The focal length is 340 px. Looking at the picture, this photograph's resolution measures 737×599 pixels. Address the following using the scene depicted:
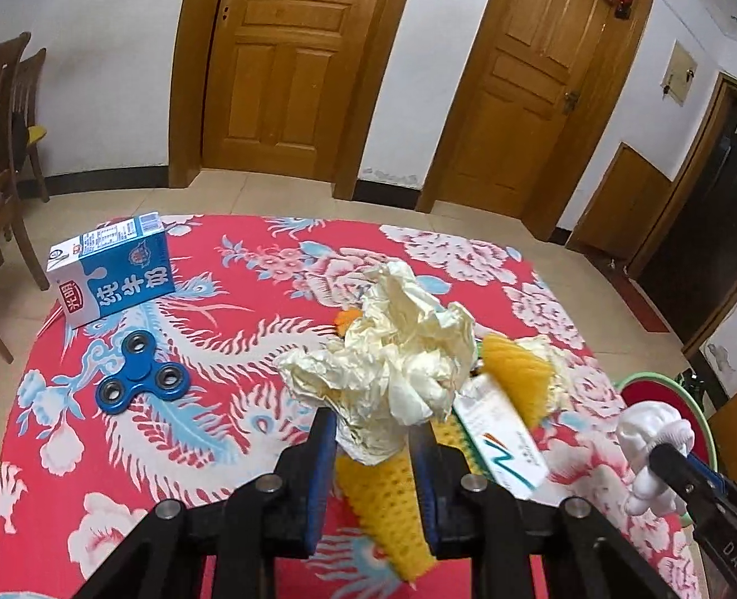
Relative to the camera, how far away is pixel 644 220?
1.94m

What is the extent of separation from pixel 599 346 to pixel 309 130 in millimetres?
1840

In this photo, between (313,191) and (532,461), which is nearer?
(532,461)

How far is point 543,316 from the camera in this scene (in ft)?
1.22

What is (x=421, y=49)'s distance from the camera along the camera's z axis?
1.26m

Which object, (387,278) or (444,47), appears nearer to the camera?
(387,278)

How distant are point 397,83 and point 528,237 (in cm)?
128.6

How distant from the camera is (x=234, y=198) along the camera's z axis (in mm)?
1546

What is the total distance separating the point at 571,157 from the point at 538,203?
1.343 ft

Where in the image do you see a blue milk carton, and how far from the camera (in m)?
(113, 271), 0.217 m

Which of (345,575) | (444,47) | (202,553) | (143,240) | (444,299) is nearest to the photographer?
(202,553)

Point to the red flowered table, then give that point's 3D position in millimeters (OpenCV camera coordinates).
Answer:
(169, 447), at (-126, 89, 173)

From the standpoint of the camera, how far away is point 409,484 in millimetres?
166

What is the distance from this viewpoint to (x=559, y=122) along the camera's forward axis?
174.6 centimetres

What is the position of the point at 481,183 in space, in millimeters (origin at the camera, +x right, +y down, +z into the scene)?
(707, -753, 2016)

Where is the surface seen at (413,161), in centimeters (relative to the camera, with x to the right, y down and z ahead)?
(22.5, -71.9, 166.6)

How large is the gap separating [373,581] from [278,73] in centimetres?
193.0

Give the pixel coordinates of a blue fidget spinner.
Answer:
[144,380]

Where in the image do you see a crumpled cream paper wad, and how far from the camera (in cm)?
[391, 352], 10.8 cm

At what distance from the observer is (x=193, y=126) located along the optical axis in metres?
1.49

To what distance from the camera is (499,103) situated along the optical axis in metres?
1.65
